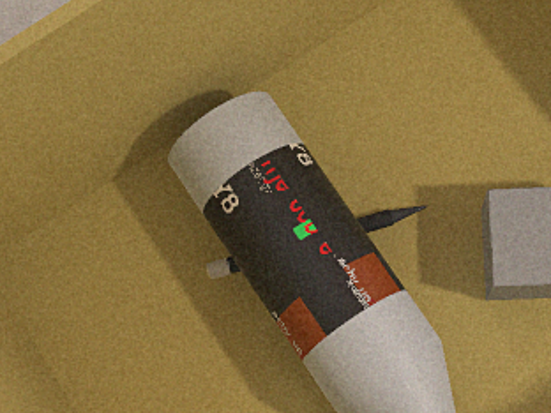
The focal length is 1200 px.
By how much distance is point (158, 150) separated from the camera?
2.610 ft

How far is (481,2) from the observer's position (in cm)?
80.1

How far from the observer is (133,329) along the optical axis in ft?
2.519

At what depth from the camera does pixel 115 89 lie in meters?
0.680

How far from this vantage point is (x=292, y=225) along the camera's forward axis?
2.287 feet

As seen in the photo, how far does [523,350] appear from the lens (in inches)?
29.22
